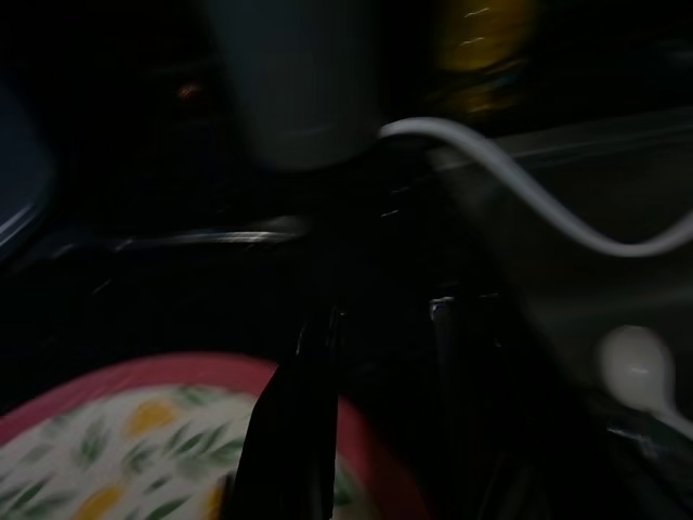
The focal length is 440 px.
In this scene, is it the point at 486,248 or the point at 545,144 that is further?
the point at 545,144

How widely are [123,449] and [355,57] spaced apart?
0.795 ft

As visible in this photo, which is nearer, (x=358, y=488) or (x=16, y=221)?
(x=358, y=488)

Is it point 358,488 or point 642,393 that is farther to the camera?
point 642,393

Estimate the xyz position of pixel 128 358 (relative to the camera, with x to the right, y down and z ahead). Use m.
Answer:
(-0.112, 0.053, 0.222)

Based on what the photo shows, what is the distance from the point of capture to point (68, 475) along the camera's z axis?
169 millimetres

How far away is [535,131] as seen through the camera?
13.94 inches

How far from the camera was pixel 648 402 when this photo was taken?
37.6 centimetres

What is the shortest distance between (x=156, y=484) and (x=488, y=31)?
13.99 inches

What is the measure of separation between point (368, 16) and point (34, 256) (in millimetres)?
270

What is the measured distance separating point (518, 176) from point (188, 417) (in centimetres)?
27.6

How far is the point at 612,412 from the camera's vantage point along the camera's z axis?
0.38 meters

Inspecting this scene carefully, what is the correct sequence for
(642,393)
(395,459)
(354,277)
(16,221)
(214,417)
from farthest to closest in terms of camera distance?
(642,393) > (16,221) > (354,277) > (214,417) > (395,459)

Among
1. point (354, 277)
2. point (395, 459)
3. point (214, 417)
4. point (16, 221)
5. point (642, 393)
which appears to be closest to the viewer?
point (395, 459)

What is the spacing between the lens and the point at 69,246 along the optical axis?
0.30 m

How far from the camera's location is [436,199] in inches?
11.65

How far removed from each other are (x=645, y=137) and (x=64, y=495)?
43.9 cm

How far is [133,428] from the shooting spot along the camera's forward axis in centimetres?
17.9

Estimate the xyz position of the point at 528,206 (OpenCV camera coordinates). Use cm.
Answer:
(14.0, -3.7, 33.7)

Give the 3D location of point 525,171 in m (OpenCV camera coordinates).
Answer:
(0.142, -0.066, 0.349)

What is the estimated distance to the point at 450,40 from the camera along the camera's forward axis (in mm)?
341

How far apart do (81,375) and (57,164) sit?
8.63 inches

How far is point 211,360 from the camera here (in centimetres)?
19.9
